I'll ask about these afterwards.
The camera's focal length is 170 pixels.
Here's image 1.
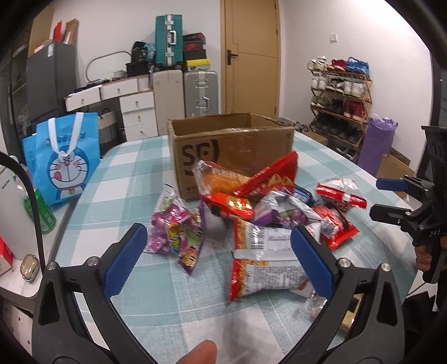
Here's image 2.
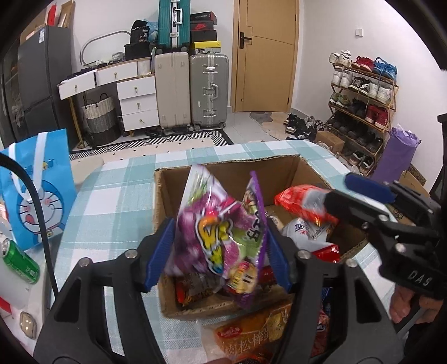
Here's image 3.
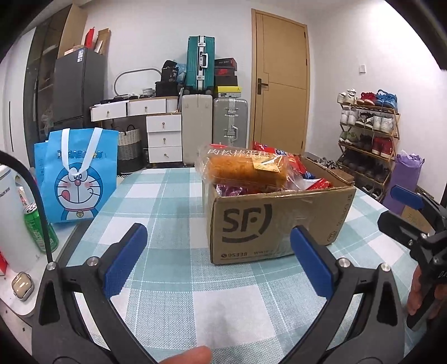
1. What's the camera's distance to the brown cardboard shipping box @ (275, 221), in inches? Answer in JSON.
{"value_in": 6.9}
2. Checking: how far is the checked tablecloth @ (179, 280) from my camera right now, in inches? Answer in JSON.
{"value_in": 6.9}
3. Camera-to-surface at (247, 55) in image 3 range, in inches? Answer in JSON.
{"value_in": 96.0}
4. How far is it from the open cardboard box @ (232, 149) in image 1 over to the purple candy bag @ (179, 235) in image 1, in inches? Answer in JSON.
{"value_in": 7.8}
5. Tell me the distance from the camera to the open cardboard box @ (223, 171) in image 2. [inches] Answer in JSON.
{"value_in": 11.2}
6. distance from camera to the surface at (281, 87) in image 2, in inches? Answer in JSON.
{"value_in": 115.8}
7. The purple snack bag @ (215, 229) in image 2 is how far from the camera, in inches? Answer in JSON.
{"value_in": 4.0}
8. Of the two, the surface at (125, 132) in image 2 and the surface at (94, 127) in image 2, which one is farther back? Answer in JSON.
{"value": "surface at (125, 132) in image 2"}
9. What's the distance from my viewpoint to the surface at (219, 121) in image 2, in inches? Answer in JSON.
{"value_in": 81.3}
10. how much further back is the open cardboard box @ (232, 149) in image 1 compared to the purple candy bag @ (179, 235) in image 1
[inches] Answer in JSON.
{"value_in": 3.9}
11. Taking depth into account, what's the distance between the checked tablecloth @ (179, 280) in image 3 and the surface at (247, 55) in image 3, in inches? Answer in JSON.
{"value_in": 125.8}
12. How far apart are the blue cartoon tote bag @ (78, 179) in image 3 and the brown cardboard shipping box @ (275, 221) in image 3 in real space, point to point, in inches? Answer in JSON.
{"value_in": 18.7}
